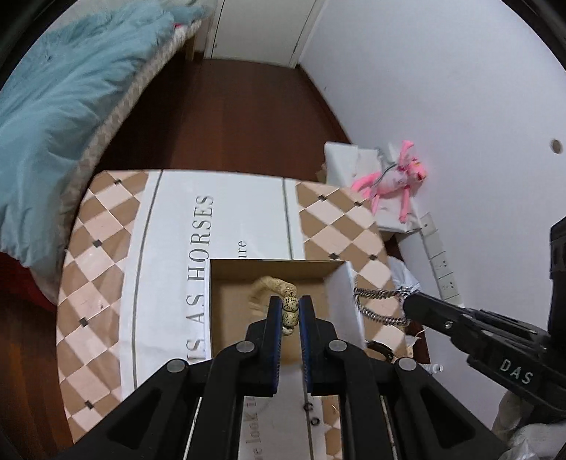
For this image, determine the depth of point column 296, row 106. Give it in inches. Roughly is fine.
59 in
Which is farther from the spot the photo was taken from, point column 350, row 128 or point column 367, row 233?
point column 350, row 128
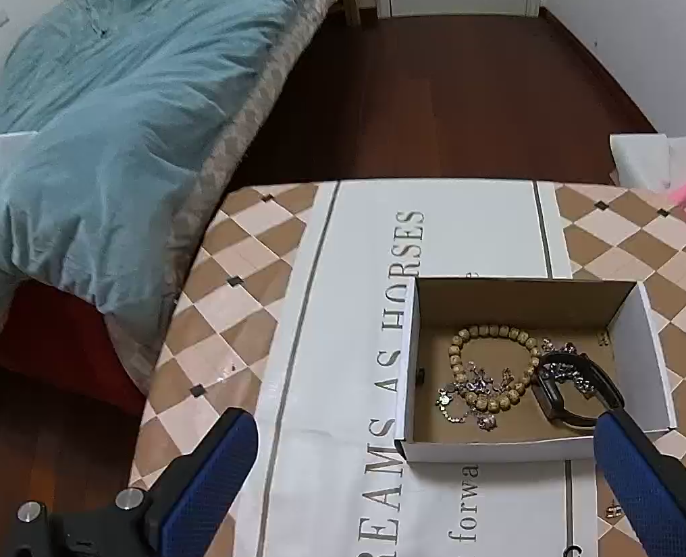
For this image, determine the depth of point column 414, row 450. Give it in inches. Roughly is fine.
10 in
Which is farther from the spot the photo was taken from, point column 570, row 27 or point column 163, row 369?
point column 570, row 27
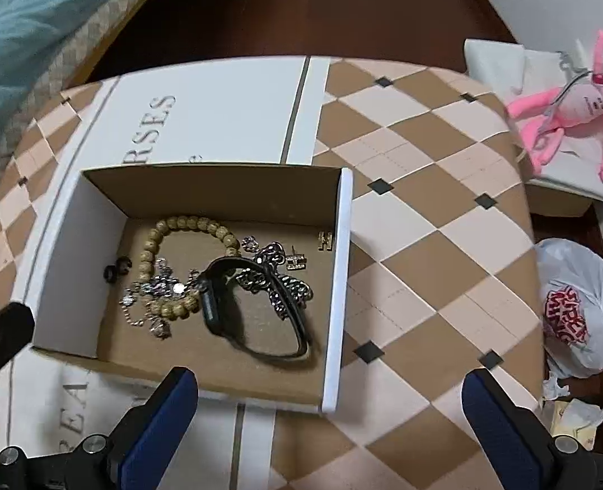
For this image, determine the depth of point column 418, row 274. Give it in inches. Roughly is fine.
9 in
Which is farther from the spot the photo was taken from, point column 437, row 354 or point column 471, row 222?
point column 471, row 222
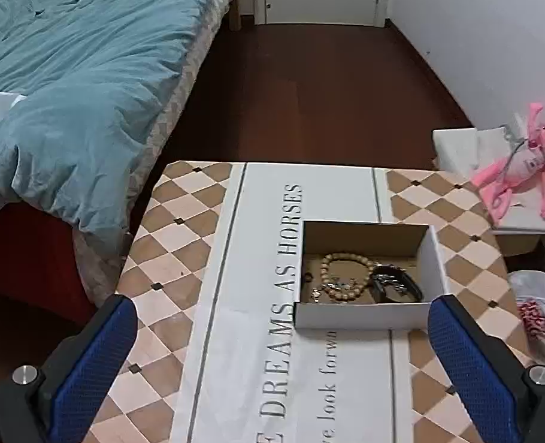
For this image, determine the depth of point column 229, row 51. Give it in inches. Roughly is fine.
80 in
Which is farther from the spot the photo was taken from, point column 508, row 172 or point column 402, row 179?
point column 508, row 172
